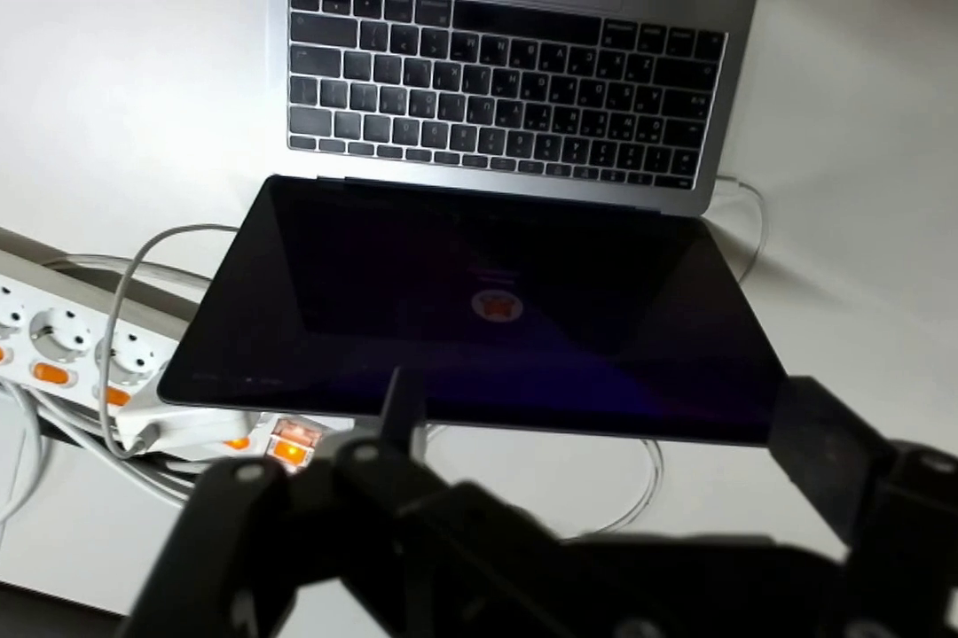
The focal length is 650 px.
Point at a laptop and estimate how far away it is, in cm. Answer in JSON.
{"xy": [551, 98], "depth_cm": 42.6}
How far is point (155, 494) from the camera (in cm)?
50.7
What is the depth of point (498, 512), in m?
0.092
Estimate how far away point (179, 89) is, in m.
0.420
